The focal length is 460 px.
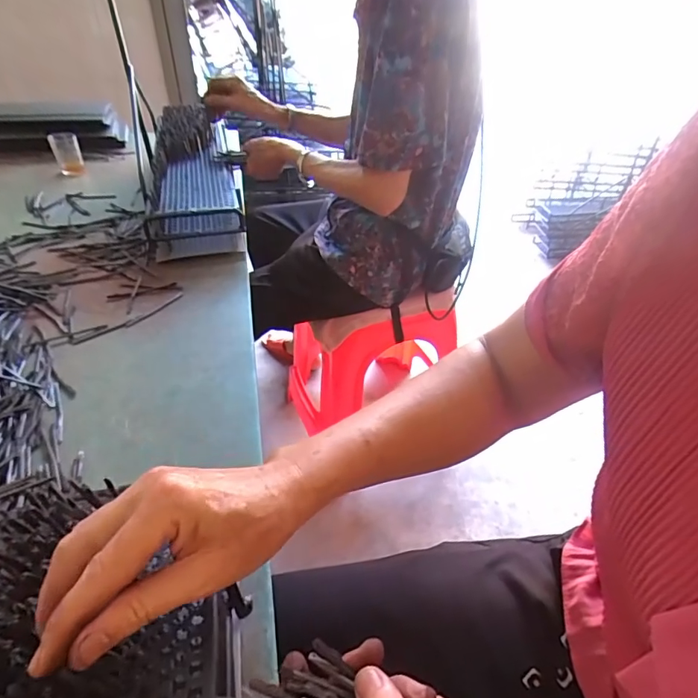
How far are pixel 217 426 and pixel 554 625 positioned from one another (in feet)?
1.198

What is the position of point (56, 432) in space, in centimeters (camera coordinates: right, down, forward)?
(-30.2, 8.7, 49.1)

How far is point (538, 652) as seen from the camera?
333 mm

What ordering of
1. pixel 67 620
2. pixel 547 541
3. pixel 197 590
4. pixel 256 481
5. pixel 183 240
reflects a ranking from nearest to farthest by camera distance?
pixel 67 620 → pixel 197 590 → pixel 256 481 → pixel 547 541 → pixel 183 240

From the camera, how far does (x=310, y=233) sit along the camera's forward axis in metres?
0.983

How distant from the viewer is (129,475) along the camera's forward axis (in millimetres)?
456

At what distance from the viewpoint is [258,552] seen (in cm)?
24.2

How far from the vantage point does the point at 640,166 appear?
84.41 inches

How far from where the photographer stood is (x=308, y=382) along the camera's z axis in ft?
4.725

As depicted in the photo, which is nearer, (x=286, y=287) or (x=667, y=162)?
(x=667, y=162)

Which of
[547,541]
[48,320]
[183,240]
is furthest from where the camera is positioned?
[183,240]

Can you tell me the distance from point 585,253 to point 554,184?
2.461 metres

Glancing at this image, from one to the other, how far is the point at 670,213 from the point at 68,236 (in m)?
0.919

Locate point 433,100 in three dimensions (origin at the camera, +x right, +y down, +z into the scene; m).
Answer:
(0.119, -0.348, 0.644)

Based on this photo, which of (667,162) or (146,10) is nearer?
(667,162)

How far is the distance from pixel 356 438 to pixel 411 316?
0.688 meters

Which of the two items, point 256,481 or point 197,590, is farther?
point 256,481

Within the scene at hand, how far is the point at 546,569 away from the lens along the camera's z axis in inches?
15.40

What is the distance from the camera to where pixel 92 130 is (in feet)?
4.043

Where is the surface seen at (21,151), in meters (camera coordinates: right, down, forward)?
(-0.809, -0.489, 1.183)

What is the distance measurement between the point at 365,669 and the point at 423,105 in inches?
25.74

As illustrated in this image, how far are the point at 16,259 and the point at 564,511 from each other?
4.062 feet

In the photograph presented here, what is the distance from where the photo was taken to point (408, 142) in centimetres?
66.8
